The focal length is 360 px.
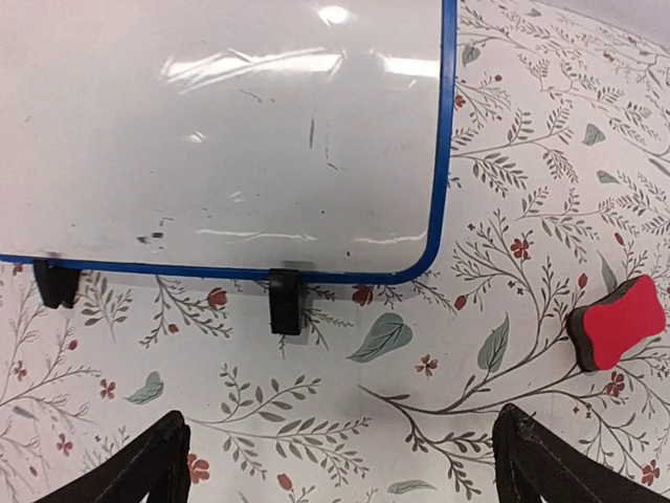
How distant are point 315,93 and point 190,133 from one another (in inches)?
2.14

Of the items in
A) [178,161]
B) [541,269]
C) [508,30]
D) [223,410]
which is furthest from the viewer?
[508,30]

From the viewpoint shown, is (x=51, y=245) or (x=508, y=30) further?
(x=508, y=30)

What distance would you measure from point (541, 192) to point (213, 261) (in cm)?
19.9

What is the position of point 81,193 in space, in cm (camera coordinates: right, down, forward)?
(-13.0, -2.9, 14.8)

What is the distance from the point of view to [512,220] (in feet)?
0.642

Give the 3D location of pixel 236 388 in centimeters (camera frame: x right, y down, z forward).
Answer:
(-5.1, 7.0, 16.7)

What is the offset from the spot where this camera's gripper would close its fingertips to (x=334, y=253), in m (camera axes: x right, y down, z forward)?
(-0.002, -0.051, 0.061)

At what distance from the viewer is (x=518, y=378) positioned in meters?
0.165

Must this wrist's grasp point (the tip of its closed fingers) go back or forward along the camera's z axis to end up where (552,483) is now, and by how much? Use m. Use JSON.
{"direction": "back", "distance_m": 0.038}

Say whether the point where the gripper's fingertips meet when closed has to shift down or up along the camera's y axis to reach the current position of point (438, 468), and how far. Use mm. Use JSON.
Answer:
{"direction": "down", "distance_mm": 57}

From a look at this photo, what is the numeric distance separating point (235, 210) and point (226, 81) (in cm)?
5.4

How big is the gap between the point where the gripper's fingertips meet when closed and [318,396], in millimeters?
76

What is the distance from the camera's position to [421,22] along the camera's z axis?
4.33 inches

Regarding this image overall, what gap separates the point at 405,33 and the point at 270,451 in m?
0.193

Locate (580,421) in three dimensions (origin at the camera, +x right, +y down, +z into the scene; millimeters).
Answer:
(138, 97, 153)

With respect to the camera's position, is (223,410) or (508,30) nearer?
(223,410)

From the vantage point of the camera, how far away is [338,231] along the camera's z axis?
0.491 feet

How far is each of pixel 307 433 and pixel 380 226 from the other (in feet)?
0.346

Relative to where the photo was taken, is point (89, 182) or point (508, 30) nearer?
point (89, 182)

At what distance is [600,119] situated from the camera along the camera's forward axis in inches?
8.89

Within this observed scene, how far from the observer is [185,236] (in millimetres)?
155

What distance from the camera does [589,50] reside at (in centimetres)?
25.9

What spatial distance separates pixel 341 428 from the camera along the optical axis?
0.524 feet

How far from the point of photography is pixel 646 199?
200 millimetres

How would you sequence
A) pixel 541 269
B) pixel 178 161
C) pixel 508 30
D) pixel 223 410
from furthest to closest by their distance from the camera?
pixel 508 30 → pixel 541 269 → pixel 223 410 → pixel 178 161

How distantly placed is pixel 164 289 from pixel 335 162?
4.81 inches
